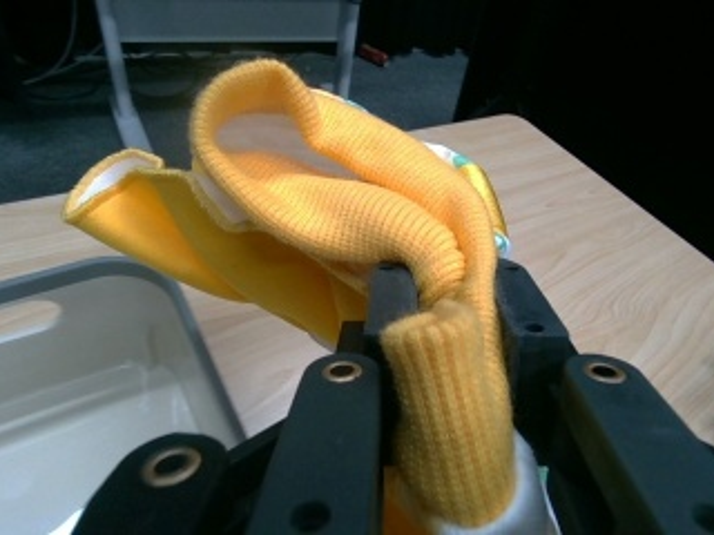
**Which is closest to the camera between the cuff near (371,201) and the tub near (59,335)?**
cuff

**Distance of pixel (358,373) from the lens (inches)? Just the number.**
2.9

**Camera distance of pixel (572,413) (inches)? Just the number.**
2.6

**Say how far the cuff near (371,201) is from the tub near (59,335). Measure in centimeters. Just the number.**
24.3

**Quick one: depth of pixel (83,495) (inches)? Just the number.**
10.4

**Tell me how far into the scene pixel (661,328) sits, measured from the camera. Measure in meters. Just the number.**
0.409

